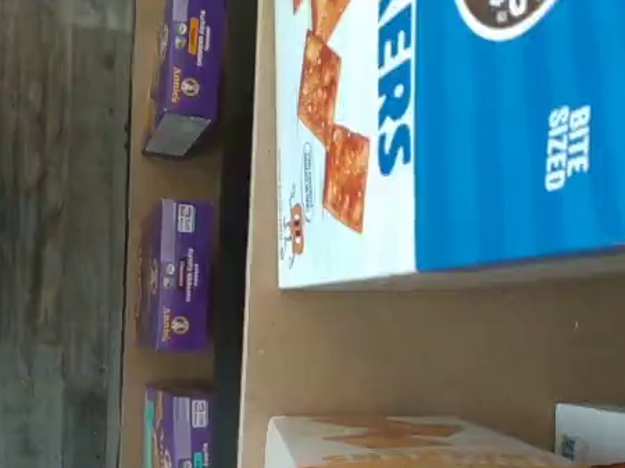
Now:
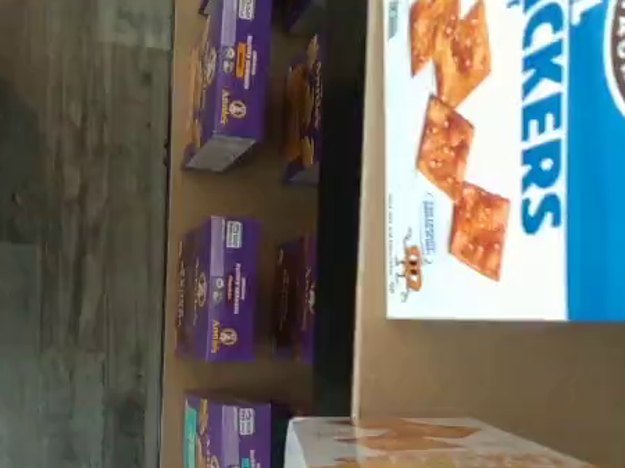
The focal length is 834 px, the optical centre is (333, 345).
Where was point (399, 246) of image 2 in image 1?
[286, 206]
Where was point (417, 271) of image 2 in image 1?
[300, 232]
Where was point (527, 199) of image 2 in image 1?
[383, 134]
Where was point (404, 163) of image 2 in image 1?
[289, 111]
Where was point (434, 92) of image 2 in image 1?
[310, 27]
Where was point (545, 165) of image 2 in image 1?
[397, 93]
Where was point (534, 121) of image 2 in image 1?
[388, 43]
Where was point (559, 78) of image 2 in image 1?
out of view
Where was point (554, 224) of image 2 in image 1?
[405, 160]
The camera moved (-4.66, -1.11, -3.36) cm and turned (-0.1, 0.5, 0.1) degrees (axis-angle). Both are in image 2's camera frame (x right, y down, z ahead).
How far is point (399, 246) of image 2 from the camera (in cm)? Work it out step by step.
In image 1: (286, 206)
Lens distortion: small
With the camera's turn undone = (286, 206) rotated by (0.1, -0.5, -0.1) degrees = (278, 205)
Disparity in x = 278 - 399 = -121 px
Pixels from centre = 278 - 333 = -55 px
Depth = (focal length * move right - pixels from centre * move ahead) / disparity = (834 * (-4.66) - (-55) * (-3.36)) / (-121) = (-3886.44 - 184.8) / (-121) = -4071.24 / (-121) = 33.6 cm
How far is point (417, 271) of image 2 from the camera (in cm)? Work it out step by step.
In image 1: (300, 232)
Lens distortion: small
With the camera's turn undone = (300, 232) rotated by (0.1, -0.5, -0.1) degrees = (293, 231)
Disparity in x = 293 - 417 = -124 px
Pixels from centre = 293 - 333 = -40 px
Depth = (focal length * move right - pixels from centre * move ahead) / disparity = (834 * (-4.66) - (-40) * (-3.36)) / (-124) = (-3886.44 - 134.4) / (-124) = -4020.84 / (-124) = 32.4 cm
